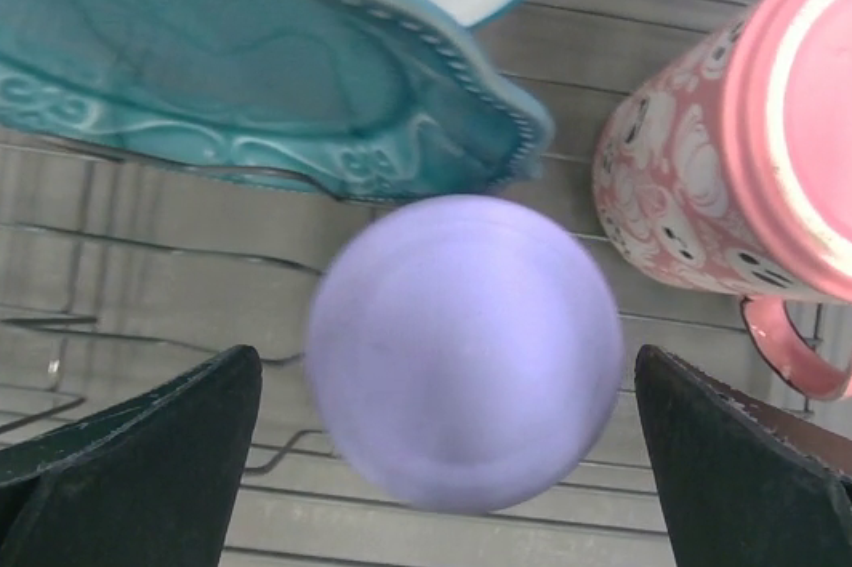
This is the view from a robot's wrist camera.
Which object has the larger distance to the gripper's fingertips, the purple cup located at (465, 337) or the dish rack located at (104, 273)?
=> dish rack
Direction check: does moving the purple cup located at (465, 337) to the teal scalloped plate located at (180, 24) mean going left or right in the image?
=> left
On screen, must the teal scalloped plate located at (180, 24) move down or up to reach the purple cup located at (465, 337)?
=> down
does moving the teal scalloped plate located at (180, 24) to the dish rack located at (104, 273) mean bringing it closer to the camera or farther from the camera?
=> farther
